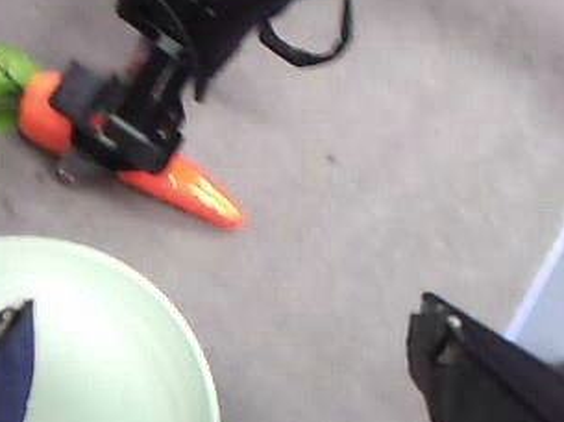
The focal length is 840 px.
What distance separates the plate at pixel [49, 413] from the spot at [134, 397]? 1.5 in
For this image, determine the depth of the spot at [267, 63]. 20.5 in
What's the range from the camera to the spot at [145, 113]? 15.7 in
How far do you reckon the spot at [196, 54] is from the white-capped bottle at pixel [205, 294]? I can't find the white-capped bottle in this picture.
